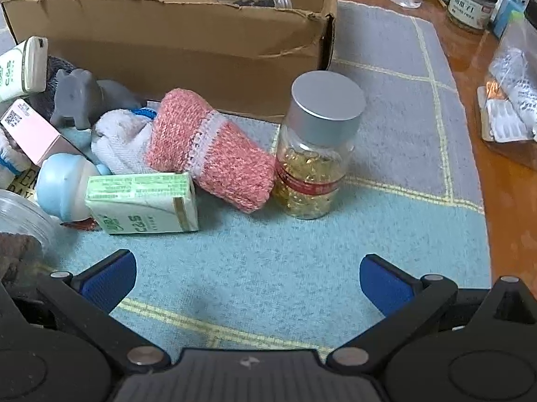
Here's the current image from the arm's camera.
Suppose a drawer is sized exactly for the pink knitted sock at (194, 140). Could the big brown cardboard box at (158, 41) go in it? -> No
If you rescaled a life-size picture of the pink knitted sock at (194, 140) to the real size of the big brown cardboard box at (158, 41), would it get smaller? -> No
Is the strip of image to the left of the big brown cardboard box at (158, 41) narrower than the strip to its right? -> Yes
